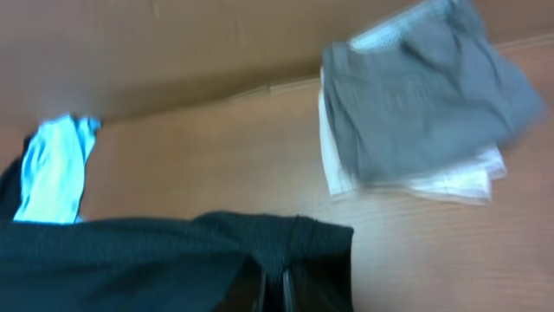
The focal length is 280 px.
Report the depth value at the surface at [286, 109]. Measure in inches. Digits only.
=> 23.3
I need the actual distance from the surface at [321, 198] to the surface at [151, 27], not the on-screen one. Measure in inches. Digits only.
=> 16.2
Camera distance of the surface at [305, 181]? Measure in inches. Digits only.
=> 20.6
